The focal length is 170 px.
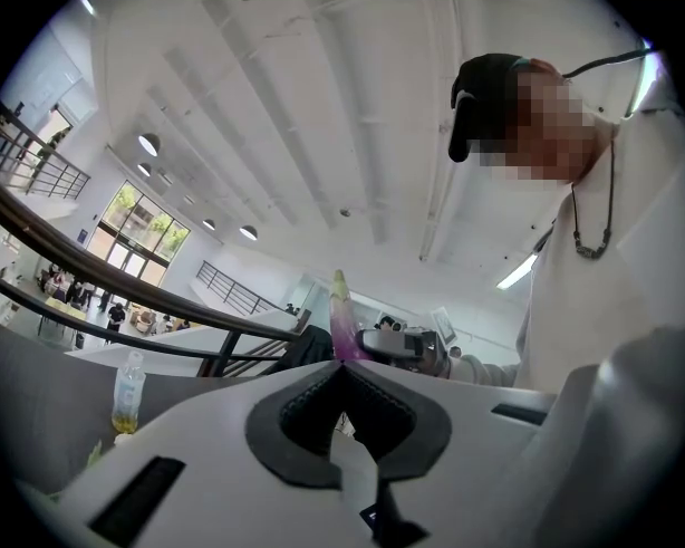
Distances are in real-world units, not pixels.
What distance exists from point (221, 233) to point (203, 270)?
5.450ft

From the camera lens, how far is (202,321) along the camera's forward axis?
59.7 cm

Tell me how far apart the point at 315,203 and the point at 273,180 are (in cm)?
124.0

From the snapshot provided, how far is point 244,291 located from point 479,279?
656.1 cm

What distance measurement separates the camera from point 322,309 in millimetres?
5577

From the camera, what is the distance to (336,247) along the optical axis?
4.78 m

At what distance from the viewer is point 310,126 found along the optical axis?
2.22 meters

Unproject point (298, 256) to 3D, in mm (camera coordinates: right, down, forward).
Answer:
(-1341, -546, 5014)

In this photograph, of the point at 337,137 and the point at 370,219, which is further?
the point at 370,219

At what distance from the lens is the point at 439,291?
3.39m

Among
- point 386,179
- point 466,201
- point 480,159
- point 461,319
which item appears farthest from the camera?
point 461,319

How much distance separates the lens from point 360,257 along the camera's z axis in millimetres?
4417

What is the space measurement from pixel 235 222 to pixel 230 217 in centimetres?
32.9

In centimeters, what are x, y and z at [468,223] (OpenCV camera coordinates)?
(205.1, -83.0, 232.8)

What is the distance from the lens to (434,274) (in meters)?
3.58

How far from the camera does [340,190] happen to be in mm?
3343

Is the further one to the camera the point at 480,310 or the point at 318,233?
the point at 318,233
